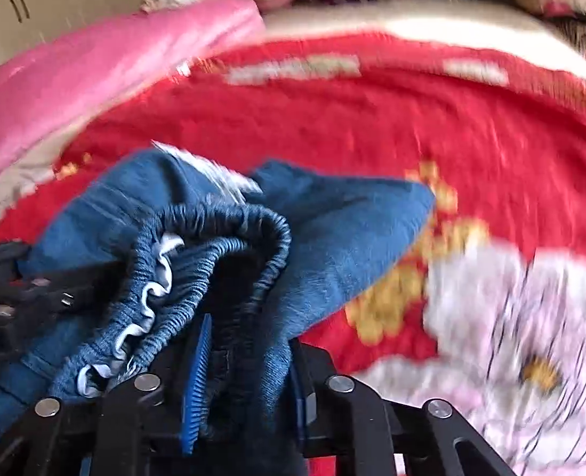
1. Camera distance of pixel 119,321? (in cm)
~9.5 centimeters
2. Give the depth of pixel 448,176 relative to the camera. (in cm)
~22.0 centimeters
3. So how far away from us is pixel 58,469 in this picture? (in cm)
~4.3 centimeters
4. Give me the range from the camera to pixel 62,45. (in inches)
~23.8 inches
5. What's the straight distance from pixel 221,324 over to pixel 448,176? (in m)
~0.193 meters
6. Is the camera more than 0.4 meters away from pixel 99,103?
yes
